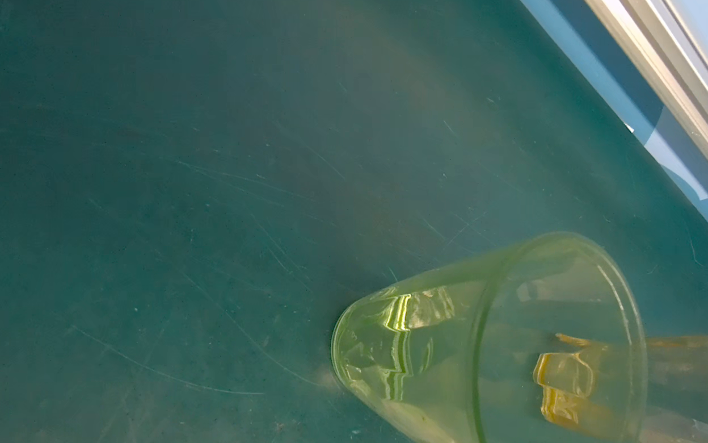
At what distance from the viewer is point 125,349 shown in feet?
0.602

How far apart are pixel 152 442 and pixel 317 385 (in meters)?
0.080

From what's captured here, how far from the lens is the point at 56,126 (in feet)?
0.625

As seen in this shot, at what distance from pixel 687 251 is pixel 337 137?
42.2 cm

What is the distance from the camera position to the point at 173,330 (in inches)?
7.54

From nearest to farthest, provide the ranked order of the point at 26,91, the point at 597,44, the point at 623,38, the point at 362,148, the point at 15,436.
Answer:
the point at 15,436
the point at 26,91
the point at 362,148
the point at 623,38
the point at 597,44

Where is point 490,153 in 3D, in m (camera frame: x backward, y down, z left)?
(-0.288, -0.047, -0.106)

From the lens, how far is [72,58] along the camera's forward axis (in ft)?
0.649

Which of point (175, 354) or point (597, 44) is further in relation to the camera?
point (597, 44)

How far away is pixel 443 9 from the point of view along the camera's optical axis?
29.1 centimetres

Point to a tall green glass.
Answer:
[488,370]

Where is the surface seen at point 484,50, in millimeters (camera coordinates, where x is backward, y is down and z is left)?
(-301, -122, -102)

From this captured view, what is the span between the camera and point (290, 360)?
0.208m

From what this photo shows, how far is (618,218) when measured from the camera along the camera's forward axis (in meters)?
0.343

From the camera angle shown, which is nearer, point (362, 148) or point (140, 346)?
point (140, 346)

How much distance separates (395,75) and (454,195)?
85 mm

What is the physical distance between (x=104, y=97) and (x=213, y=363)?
12.6cm

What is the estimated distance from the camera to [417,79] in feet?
0.891
